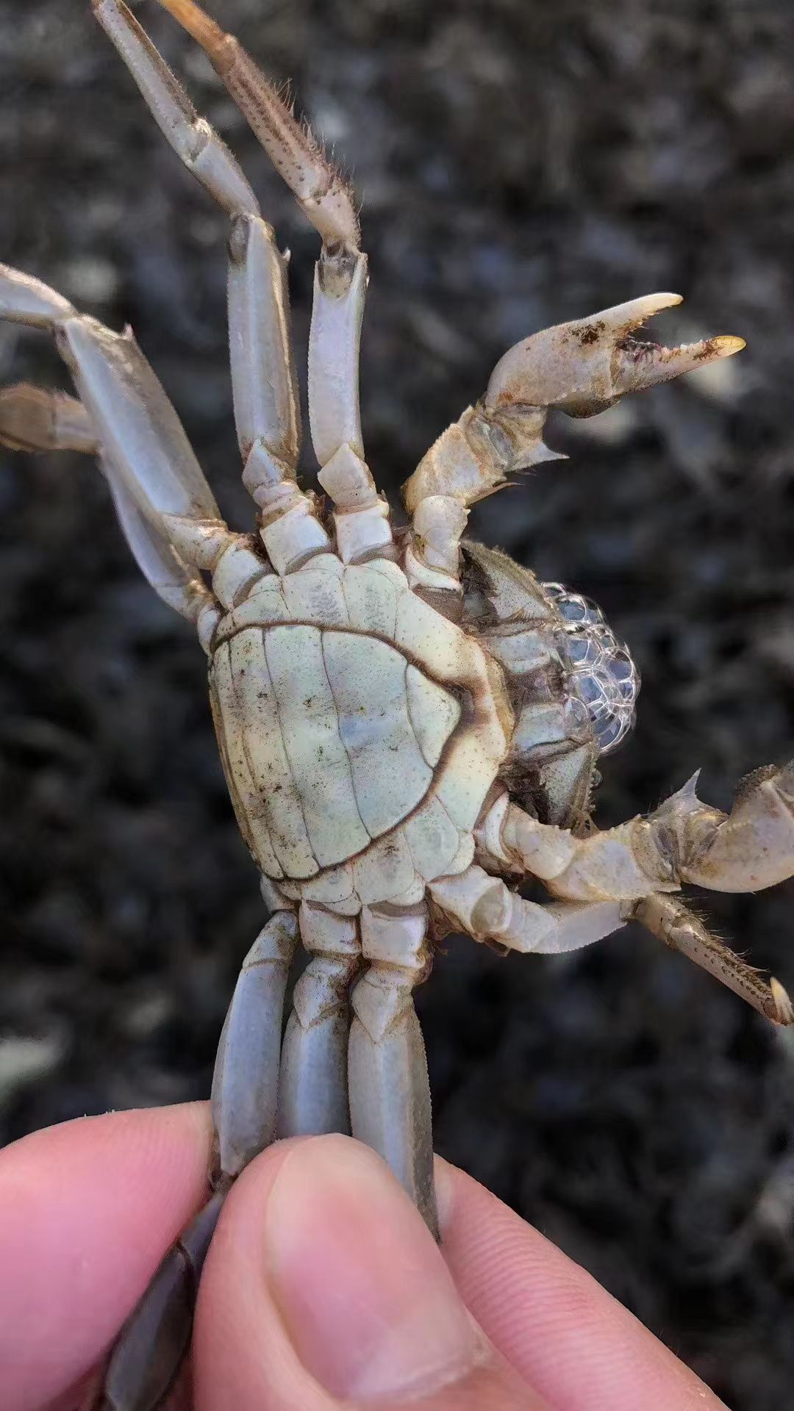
Measured in 3D, the distance from the transparent bubble cluster seen at 596,666 to the crab shell seen at 376,727 is 1.5 centimetres.
The real width of the crab shell is roughly 2.2 centimetres.
The image puts the crab shell at a depth of 8.2 centimetres.
